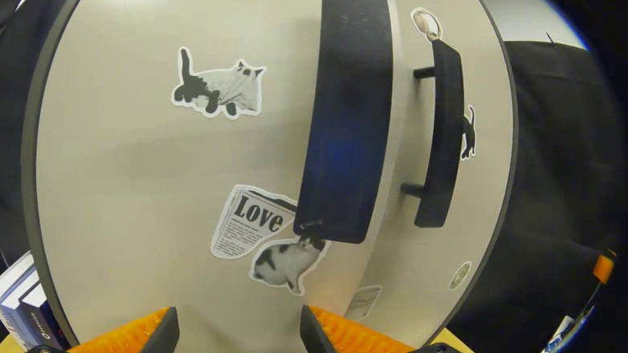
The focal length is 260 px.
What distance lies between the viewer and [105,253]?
123 mm

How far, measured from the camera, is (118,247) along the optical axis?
125mm

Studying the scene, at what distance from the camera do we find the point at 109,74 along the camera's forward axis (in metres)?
0.10

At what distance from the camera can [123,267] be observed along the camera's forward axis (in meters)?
0.13

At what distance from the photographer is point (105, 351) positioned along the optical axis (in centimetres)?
5.8

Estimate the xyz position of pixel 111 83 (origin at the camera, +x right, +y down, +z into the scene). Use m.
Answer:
(-0.113, -0.067, 0.106)

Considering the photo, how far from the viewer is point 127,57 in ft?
0.35

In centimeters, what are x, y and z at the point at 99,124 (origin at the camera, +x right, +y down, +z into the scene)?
(-12.3, -3.9, 10.9)

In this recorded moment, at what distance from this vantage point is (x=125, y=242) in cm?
12.6

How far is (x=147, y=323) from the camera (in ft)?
0.32

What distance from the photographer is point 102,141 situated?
0.11 m
